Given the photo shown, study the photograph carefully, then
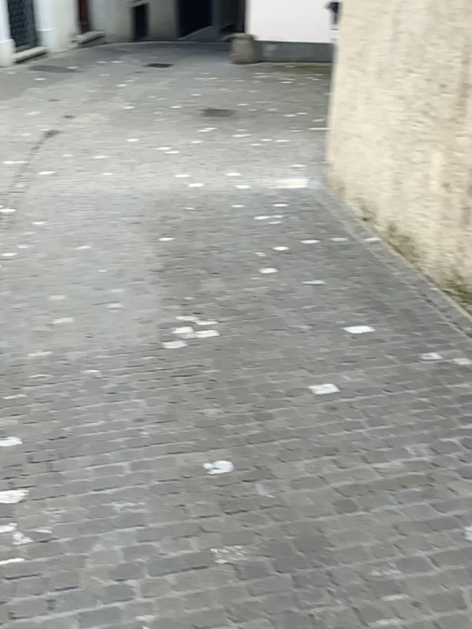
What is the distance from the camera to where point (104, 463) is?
3.73 metres

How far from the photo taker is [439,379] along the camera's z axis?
438 centimetres

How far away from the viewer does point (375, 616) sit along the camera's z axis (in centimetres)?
265

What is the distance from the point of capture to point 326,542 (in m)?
3.06

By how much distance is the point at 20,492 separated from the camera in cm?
353

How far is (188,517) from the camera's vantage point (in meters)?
3.28

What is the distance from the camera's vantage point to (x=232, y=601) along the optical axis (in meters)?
2.76

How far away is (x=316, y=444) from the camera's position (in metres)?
3.79

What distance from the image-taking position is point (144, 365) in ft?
15.5
